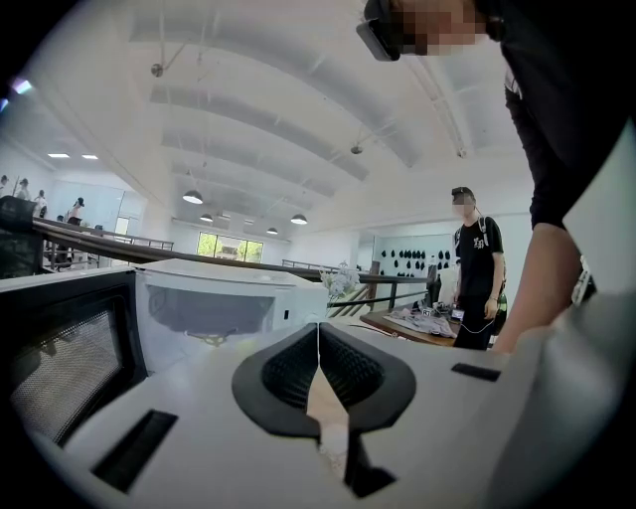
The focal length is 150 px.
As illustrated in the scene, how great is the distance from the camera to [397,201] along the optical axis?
3.219 meters

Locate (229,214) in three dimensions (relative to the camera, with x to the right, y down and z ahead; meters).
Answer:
(-3.440, -1.495, 5.295)

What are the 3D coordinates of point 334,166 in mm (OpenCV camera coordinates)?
(444, -2237, 3586)

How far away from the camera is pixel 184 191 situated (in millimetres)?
4049

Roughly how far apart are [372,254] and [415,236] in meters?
1.632

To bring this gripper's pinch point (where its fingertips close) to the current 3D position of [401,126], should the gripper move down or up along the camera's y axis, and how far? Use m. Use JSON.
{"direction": "up", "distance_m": 2.287}

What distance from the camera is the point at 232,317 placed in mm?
426

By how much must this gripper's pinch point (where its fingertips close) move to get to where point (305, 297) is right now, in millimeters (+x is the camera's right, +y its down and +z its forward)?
(-36, 55, 239)

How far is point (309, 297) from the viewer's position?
351mm

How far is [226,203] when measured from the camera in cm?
509.2

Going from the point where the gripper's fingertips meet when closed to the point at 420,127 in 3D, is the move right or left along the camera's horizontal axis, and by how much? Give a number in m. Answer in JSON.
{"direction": "right", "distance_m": 1.801}

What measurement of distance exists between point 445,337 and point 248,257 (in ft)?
20.133

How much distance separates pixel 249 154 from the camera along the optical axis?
125.53 inches

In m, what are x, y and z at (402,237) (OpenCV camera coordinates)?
(2.966, -0.534, 4.789)

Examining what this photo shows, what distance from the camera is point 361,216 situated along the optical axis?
4023 millimetres

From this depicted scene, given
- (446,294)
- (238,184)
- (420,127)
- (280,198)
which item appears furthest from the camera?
(280,198)

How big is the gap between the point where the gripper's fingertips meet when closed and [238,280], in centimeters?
24.3

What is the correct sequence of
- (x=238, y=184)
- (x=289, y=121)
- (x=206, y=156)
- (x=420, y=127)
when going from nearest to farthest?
(x=420, y=127) → (x=289, y=121) → (x=206, y=156) → (x=238, y=184)

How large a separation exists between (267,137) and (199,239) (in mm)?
4577

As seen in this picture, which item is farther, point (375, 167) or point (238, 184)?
point (238, 184)

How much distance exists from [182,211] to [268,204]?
11.157 ft

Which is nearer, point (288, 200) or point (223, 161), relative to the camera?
point (223, 161)

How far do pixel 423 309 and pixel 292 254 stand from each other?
5.273 meters

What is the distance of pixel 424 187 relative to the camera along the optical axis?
2.692 m

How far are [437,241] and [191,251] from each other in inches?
336.80

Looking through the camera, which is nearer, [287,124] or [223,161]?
[287,124]

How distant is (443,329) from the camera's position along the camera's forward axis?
67.6 cm
